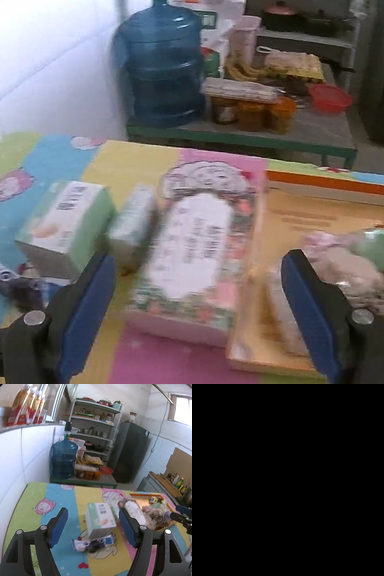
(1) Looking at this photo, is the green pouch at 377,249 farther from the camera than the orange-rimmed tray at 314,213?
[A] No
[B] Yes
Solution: [A]
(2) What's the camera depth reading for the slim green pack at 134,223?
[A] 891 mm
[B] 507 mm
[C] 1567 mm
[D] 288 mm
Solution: [D]
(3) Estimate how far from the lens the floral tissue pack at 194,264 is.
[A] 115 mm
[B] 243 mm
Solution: [B]
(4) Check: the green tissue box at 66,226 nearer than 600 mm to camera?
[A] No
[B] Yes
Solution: [B]
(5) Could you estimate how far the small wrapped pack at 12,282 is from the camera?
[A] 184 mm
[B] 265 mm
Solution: [B]
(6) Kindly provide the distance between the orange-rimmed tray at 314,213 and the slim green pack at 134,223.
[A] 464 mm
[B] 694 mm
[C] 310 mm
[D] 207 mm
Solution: [D]
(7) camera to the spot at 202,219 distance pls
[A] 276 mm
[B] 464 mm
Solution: [A]
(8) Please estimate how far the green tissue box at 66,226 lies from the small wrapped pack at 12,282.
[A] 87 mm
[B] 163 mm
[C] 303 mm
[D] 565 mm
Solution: [A]
